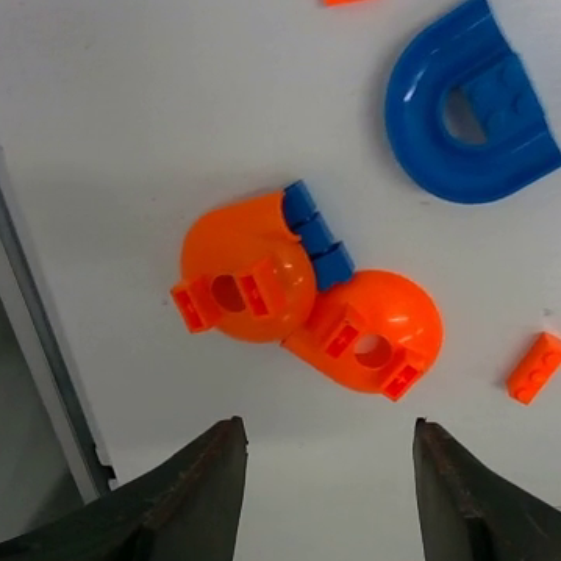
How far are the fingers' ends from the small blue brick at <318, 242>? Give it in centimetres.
7 cm
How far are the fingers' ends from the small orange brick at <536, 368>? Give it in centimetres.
9 cm
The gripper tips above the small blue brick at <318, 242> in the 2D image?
no
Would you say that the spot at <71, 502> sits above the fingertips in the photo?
no
